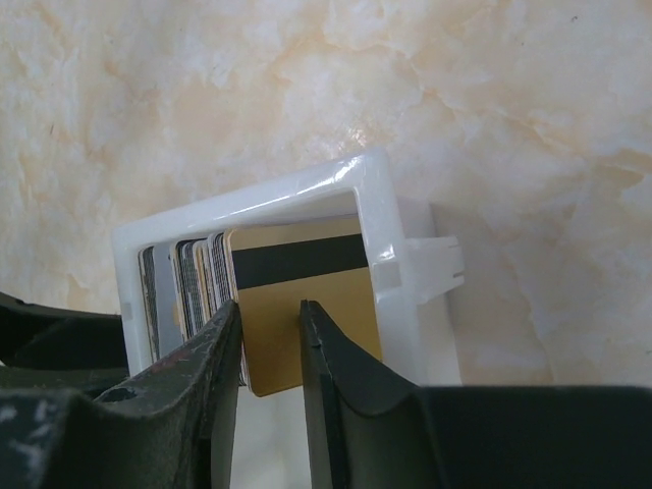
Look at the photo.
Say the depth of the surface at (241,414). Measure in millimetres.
Around 245 millimetres.
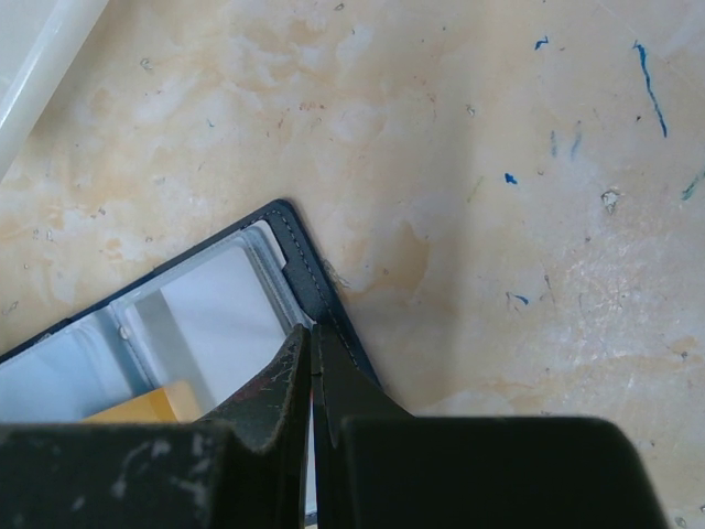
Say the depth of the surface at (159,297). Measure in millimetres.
Around 166 millimetres.
